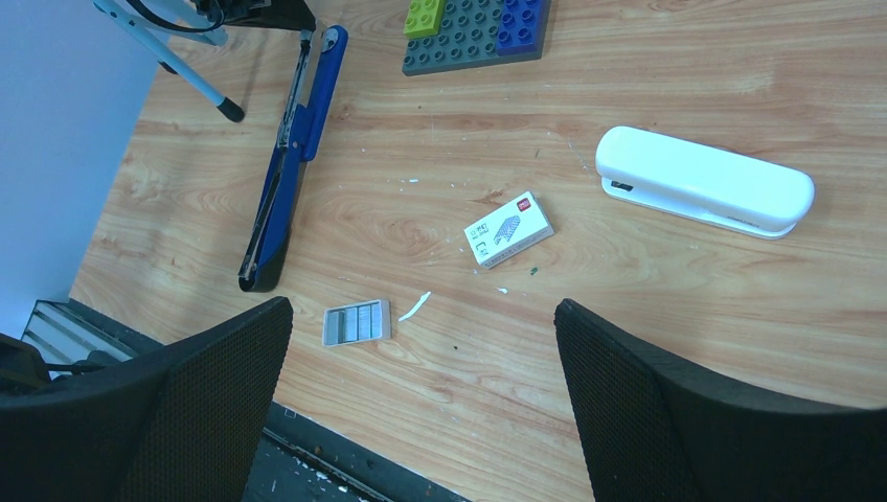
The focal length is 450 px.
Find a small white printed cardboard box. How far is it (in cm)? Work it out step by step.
Position in the image: (516, 225)
Edge pixels: (472, 249), (542, 211)
Apparent span = sqrt((542 - 472)^2 + (249 - 211)^2) = 80 px
Real span ≈ 5.5 cm
Depth = focal length * real span / apparent span = 450 * 5.5 / 80 = 30.9 cm
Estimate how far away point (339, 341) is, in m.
0.356
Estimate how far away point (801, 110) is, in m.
0.255
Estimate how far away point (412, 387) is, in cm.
32.8
